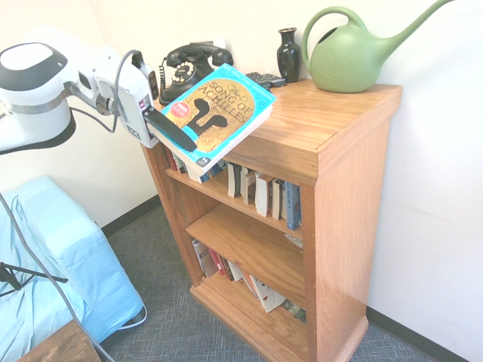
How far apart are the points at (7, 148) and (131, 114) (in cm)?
23.4
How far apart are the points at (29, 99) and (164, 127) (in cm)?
20.5
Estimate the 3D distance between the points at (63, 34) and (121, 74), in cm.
18.5
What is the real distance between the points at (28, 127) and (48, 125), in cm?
3.1
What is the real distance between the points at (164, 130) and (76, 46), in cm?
21.2
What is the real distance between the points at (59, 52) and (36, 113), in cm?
10.6
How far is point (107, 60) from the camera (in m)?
0.448
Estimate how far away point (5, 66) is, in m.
0.439
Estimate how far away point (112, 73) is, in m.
0.435
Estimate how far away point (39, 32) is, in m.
0.507
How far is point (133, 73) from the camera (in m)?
0.437
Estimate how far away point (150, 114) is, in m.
0.496
